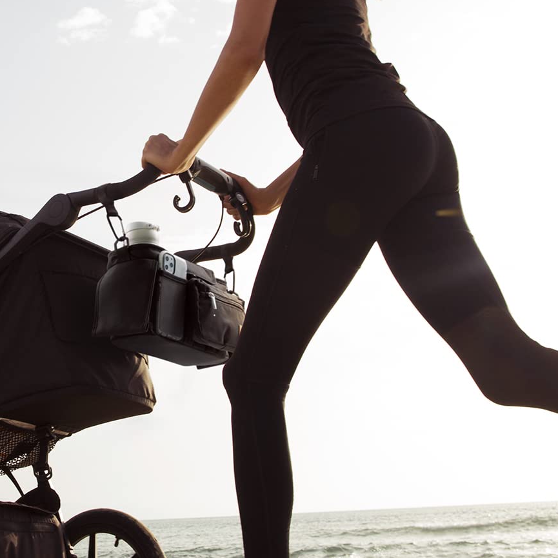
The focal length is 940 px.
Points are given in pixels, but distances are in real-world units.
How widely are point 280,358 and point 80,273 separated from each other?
2.59ft

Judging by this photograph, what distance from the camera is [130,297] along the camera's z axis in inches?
89.4

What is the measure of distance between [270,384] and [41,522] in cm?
104

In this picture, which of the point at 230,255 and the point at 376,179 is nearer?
the point at 376,179

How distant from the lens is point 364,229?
2.02m

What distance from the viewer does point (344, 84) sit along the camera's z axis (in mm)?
2060

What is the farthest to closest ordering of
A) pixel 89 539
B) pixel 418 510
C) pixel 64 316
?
pixel 418 510
pixel 89 539
pixel 64 316

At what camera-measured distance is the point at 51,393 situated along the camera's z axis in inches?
95.2

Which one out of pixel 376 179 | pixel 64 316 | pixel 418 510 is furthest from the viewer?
pixel 418 510

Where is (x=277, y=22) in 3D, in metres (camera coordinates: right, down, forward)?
(0.00, -0.59, 2.16)

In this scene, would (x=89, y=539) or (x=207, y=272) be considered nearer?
(x=207, y=272)

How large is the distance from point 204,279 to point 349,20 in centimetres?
75

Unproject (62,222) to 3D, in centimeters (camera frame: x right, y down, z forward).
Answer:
(-57, -15, 247)

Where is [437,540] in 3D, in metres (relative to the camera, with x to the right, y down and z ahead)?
(3.01, 4.95, 18.11)

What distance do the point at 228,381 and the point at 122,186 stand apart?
2.06 ft

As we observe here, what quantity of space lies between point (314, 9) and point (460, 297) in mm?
732

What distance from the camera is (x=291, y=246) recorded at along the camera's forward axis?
2.02 meters

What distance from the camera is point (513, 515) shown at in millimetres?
29063

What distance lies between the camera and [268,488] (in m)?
2.05

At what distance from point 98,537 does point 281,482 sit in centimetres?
130

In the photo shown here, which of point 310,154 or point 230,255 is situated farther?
point 230,255

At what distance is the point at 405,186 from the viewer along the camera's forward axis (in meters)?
2.03

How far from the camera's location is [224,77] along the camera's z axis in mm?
2086
